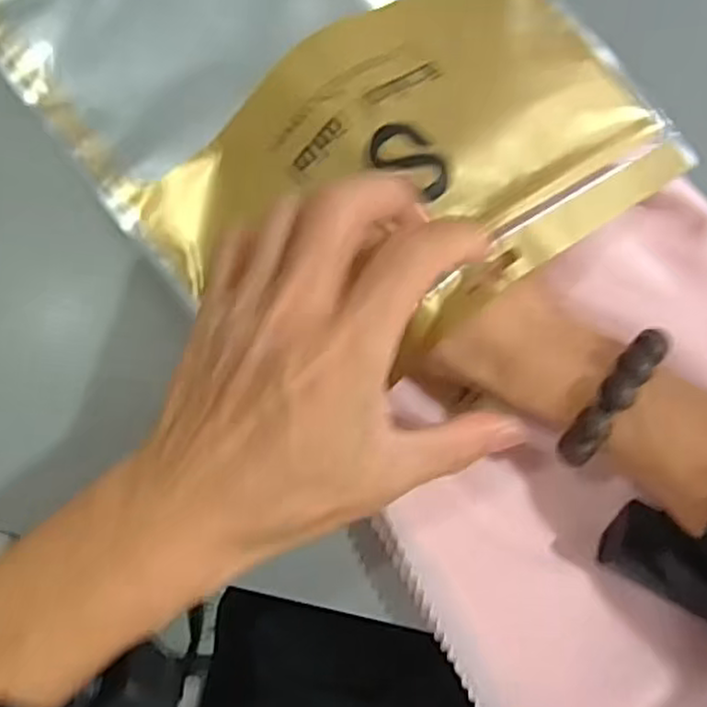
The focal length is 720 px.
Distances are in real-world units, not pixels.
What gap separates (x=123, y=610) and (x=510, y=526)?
0.567 feet

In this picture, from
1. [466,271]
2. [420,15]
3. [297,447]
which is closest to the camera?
[297,447]

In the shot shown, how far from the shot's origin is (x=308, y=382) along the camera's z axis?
23.8 centimetres

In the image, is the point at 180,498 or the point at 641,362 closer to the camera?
the point at 180,498

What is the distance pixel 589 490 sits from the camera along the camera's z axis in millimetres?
356

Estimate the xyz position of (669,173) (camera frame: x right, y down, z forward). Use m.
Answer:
(0.149, -0.085, 0.328)

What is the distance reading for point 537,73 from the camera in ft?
1.10

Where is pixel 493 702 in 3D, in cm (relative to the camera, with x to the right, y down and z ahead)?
(6.2, 15.2, 31.6)

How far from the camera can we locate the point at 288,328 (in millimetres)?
242

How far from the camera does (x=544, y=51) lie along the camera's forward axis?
341 millimetres

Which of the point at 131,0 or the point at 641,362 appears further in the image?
the point at 131,0

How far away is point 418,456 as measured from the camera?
0.27m

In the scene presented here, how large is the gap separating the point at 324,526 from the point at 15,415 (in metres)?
0.33

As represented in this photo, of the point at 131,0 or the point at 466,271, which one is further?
the point at 131,0

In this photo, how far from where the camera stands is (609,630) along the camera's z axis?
0.33 metres

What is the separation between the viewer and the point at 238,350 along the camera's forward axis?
249 mm

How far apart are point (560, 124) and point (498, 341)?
0.11 m

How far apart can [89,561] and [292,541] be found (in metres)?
0.07

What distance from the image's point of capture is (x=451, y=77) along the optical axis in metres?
0.33

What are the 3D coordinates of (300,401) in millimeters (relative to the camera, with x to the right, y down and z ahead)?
(-17, 15, 238)

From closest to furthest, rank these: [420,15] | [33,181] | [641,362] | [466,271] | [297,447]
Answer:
[297,447], [641,362], [466,271], [420,15], [33,181]

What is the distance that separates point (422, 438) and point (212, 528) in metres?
0.08

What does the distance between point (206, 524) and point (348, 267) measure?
9.8cm
